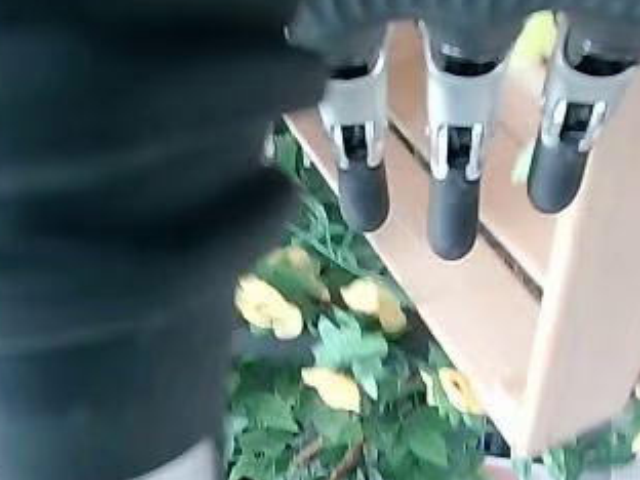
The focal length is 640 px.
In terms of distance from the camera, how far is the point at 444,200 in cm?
17.3

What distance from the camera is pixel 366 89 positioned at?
150 millimetres

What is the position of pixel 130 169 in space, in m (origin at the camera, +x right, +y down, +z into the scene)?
(-0.014, -0.005, 0.050)

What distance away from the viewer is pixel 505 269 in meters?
0.260

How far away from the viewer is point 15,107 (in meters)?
0.046

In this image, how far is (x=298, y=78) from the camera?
0.058 metres

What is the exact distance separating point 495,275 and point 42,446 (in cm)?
22.0

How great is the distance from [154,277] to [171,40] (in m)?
0.018

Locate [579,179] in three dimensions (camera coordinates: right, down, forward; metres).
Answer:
(0.058, -0.013, 0.146)

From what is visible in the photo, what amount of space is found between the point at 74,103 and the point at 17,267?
0.013m

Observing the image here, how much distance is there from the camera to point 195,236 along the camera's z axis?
5.5cm

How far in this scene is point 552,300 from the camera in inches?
6.79

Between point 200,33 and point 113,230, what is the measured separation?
0.016 m

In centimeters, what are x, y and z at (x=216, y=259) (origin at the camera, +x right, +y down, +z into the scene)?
(-0.9, 0.2, 5.7)

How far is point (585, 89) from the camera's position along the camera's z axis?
122 mm

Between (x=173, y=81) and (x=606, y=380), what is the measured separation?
0.662 feet

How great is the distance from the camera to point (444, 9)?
78mm
